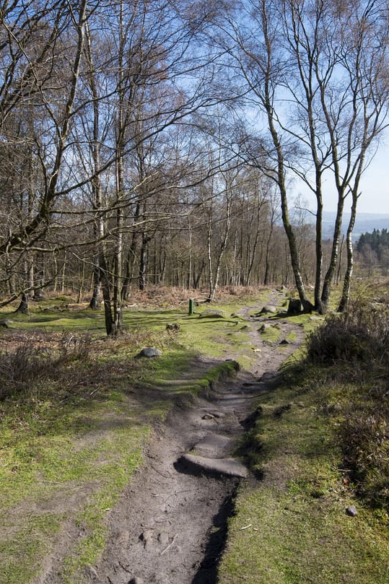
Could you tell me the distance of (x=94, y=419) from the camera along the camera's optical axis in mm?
6025

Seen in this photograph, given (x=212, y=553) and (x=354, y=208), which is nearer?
(x=212, y=553)

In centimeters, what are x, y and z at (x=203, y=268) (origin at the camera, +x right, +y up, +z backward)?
(77, 211, -4024)

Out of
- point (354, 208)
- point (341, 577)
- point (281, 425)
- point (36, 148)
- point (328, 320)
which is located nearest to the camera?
point (341, 577)

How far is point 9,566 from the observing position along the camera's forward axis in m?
3.47

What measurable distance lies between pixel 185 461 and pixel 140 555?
5.12ft

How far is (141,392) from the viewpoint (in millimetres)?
7195

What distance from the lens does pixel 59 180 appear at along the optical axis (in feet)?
17.0

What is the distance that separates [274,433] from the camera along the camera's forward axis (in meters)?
5.76

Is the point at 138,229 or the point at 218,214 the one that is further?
the point at 218,214

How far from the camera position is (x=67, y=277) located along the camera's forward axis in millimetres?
5769

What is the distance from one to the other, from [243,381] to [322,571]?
5.56 m

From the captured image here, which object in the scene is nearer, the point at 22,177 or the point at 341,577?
the point at 341,577

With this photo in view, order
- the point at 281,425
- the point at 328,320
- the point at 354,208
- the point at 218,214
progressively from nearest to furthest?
the point at 281,425 → the point at 328,320 → the point at 218,214 → the point at 354,208

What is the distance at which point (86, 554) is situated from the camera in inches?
149

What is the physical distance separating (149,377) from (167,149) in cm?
415

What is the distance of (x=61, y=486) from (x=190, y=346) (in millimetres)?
6291

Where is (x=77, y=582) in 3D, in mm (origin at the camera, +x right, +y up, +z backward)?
(-814, -2013, -3523)

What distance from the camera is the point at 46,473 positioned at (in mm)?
4757

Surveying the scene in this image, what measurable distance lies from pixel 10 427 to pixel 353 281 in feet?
91.4

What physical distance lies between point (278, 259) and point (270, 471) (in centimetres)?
5529

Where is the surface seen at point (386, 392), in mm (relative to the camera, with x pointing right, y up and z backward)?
(2487, -1278, -6057)

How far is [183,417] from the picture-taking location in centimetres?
678
